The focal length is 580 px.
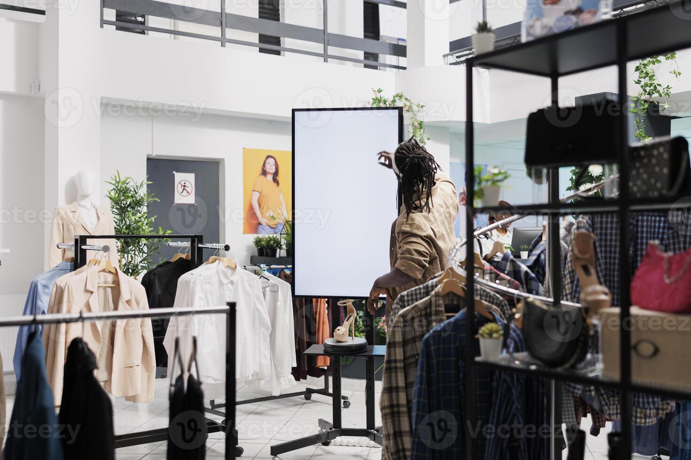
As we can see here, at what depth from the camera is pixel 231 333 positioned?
1678mm

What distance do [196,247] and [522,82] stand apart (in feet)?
18.8

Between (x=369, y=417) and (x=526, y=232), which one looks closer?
(x=369, y=417)

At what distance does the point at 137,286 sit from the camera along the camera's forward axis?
338 cm

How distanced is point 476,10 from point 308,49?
2891mm

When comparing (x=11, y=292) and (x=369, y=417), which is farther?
(x=11, y=292)

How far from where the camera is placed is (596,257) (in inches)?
77.1

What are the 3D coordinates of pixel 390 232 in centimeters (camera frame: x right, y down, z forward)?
(23, 1, 298)

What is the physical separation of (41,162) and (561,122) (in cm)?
584

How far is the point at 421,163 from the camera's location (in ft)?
9.08

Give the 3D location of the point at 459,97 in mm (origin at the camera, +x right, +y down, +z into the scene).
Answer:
(1540, -1802, 7879)

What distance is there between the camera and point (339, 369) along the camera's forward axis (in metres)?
3.35

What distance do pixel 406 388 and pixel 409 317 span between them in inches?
10.0

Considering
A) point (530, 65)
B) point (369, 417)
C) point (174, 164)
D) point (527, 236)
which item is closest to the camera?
point (530, 65)

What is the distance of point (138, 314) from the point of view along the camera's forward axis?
1.56 m

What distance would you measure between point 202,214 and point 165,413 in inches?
123

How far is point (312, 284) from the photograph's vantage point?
3.43 m

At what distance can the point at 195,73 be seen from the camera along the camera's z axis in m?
6.50

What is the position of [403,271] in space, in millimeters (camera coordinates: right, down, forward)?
(250, 179, 2498)

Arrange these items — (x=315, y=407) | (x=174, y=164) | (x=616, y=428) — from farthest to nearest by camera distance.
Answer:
(x=174, y=164) > (x=315, y=407) > (x=616, y=428)

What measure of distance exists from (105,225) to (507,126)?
5.59 meters

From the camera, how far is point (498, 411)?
178 cm

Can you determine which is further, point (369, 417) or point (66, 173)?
point (66, 173)
